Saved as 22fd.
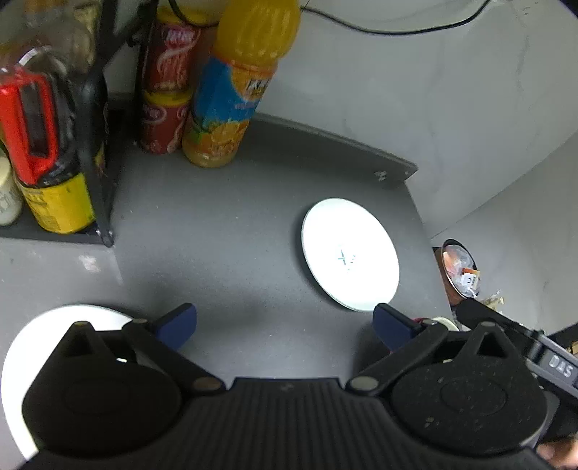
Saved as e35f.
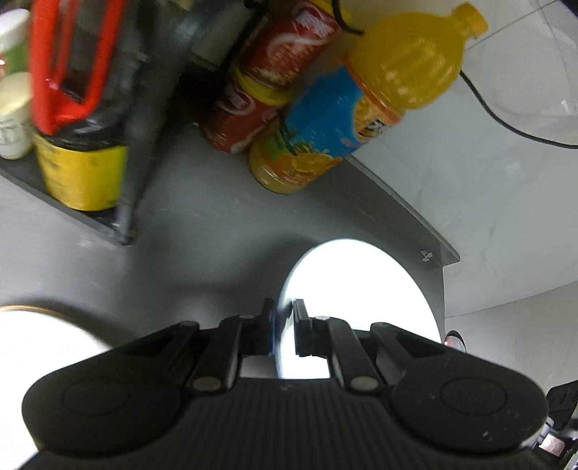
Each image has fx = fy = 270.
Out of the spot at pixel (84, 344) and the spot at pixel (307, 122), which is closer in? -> spot at pixel (84, 344)
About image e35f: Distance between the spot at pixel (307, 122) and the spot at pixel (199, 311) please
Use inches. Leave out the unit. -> 8
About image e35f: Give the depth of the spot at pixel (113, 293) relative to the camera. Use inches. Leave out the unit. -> 7
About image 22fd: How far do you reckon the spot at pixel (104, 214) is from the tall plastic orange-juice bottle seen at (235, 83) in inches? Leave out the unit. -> 7
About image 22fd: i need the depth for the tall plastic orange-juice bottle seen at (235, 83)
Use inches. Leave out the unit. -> 9
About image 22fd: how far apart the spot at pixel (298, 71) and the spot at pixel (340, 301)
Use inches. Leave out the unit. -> 13
